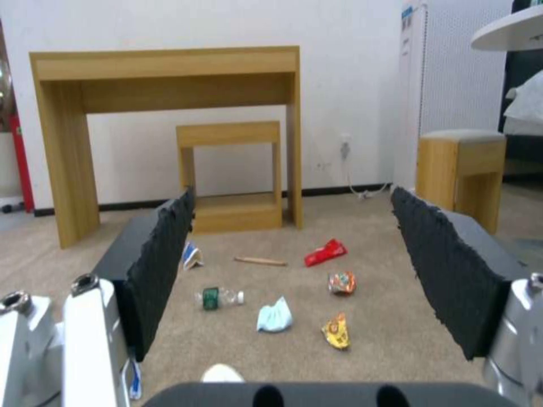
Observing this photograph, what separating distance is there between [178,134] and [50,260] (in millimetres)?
804

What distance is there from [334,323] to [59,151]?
1581 millimetres

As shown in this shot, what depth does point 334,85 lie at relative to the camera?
2.179 meters

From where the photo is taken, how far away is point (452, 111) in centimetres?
169.4

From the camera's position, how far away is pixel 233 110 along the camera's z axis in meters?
2.143

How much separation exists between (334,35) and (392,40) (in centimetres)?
47.3

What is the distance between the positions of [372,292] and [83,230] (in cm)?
167.8

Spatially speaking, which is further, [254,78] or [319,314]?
[254,78]

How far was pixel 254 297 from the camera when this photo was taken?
1.031 m

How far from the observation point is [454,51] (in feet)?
5.346

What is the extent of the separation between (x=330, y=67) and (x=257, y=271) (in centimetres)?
148.8

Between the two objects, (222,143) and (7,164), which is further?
(7,164)

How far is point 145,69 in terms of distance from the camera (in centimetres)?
143.0

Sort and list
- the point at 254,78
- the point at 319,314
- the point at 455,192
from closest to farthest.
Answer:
the point at 319,314 < the point at 455,192 < the point at 254,78

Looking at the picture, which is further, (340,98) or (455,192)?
(340,98)

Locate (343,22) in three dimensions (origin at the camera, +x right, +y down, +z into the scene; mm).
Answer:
(541, -1038, 2102)

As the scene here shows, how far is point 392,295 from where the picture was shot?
1016mm

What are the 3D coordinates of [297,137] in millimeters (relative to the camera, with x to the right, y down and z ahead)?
(140, -272, 1539)

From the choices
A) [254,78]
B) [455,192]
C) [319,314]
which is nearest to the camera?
[319,314]

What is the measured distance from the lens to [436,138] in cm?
140.2

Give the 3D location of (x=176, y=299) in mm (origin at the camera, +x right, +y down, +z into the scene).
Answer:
(-370, 283, 1044)

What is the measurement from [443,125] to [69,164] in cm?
226.6

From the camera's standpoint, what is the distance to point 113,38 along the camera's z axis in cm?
199.5
